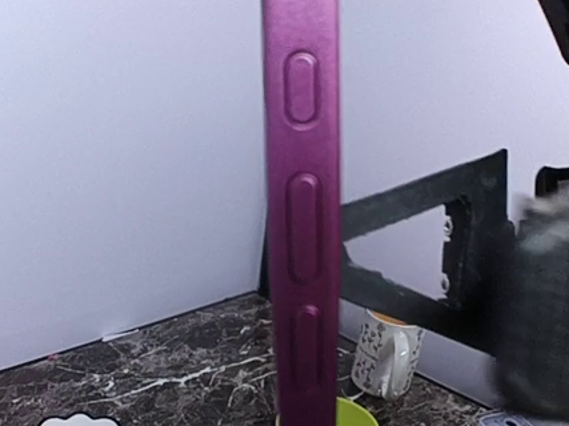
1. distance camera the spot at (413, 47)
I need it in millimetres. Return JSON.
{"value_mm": 678}
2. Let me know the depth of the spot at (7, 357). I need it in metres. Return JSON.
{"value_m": 0.548}
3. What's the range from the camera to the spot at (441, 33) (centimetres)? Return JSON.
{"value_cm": 64.2}
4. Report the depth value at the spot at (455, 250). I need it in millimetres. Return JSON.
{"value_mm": 147}
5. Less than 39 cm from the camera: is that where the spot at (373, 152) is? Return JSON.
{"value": false}
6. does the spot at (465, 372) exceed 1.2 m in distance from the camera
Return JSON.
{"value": false}
